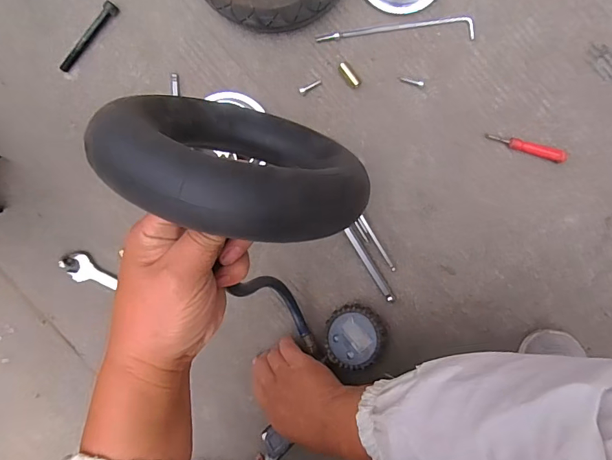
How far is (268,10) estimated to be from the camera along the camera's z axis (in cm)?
42.4

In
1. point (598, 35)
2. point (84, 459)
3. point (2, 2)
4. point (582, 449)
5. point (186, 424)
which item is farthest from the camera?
point (2, 2)

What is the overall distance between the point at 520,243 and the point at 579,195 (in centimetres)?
8.7

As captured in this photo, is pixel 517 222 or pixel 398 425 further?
pixel 517 222

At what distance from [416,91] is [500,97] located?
98 mm

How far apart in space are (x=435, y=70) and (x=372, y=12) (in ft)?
0.328

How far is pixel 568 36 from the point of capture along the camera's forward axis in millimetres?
444

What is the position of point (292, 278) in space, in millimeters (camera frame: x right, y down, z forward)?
(-15, 58, 516)

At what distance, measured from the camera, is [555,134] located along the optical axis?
0.455m

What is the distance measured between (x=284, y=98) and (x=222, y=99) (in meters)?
0.072

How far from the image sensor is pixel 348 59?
1.541ft

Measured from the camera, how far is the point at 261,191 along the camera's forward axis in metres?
0.202

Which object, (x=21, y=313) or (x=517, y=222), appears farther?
(x=21, y=313)

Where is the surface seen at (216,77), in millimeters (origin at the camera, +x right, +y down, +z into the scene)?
(-105, -183, 489)

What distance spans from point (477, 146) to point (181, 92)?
1.174 ft

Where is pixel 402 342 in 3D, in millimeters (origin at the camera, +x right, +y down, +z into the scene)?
(120, 137, 513)

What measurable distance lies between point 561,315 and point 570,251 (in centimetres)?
8.1

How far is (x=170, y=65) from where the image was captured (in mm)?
494

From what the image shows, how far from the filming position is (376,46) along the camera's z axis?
0.464 m

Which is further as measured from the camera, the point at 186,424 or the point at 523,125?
the point at 523,125

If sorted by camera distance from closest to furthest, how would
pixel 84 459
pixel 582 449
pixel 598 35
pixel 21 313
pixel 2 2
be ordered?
pixel 582 449, pixel 84 459, pixel 598 35, pixel 2 2, pixel 21 313

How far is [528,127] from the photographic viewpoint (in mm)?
460

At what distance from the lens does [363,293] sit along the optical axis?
508mm
